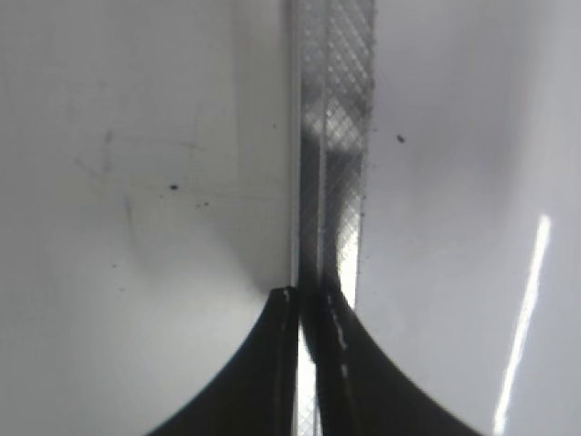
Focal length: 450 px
From the camera's point of view, is pixel (161, 370) or pixel (96, 17) farther away? Answer in JSON.
=> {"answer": "pixel (161, 370)"}
Distance between pixel (431, 379) and pixel (526, 345) please
(Unit: cm) Answer in JSON.
=> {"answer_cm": 3.0}
Any idea how far pixel (344, 271) is from pixel (292, 111)? (Unit: cm) Answer in JSON.
=> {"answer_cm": 4.3}
How far back from the lens is pixel (344, 271)? (Unit: cm) Answer in JSON.
=> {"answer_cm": 11.8}
